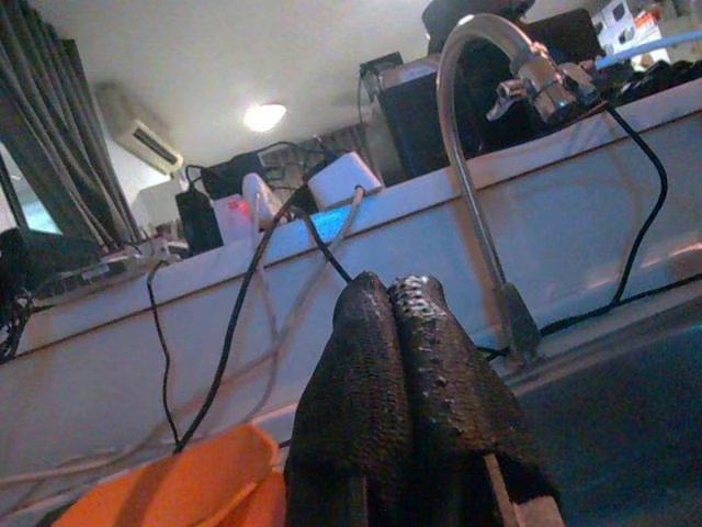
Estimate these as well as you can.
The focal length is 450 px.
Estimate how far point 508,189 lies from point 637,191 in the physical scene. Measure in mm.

Around 165 mm, point to point.

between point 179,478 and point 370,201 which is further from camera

I'd go with point 370,201.

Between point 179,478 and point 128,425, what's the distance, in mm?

About 121 mm, straight-line.

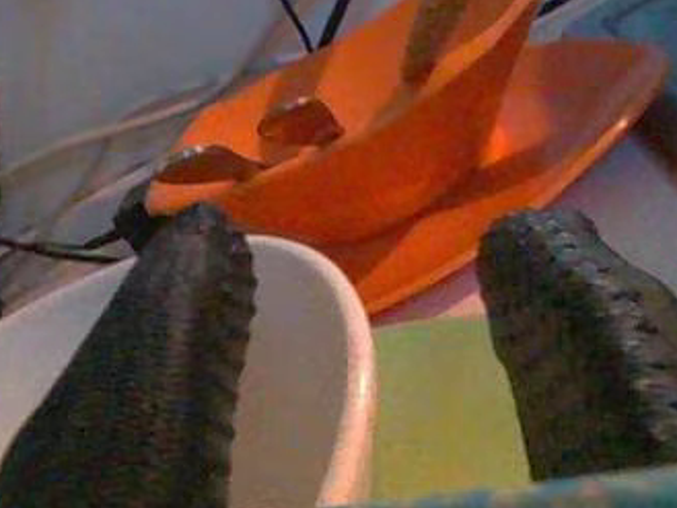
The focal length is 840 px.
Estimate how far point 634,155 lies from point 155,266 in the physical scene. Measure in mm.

Around 228 mm, point to point.

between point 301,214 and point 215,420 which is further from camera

I'd go with point 301,214.

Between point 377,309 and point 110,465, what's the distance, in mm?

About 212 mm, straight-line.

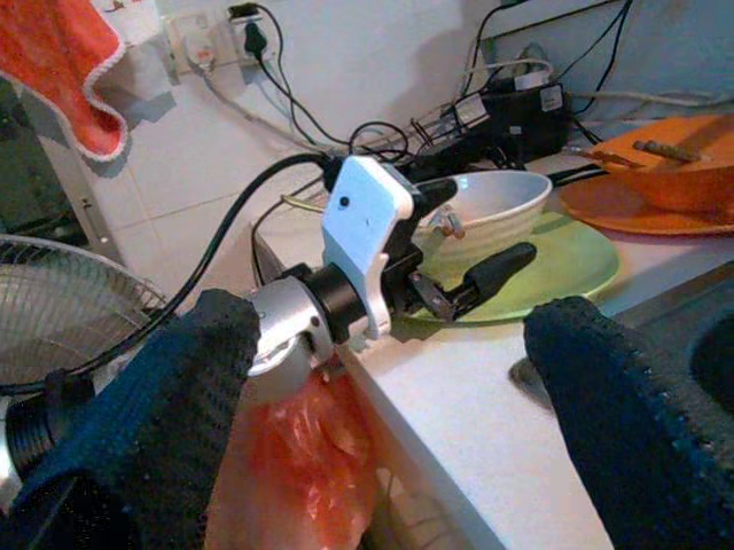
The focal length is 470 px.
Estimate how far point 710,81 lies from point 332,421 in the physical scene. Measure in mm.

Around 571 mm, point to point.

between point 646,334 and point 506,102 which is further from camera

I'd go with point 506,102.

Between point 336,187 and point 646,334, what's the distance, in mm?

About 202 mm, straight-line.

